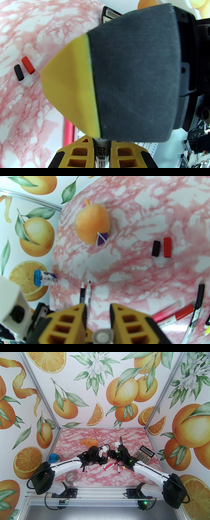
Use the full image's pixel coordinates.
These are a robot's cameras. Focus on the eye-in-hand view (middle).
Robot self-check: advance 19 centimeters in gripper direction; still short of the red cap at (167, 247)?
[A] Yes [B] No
B
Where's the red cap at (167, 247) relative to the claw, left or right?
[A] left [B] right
B
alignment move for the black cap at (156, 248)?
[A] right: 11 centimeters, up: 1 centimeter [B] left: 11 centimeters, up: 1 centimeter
A
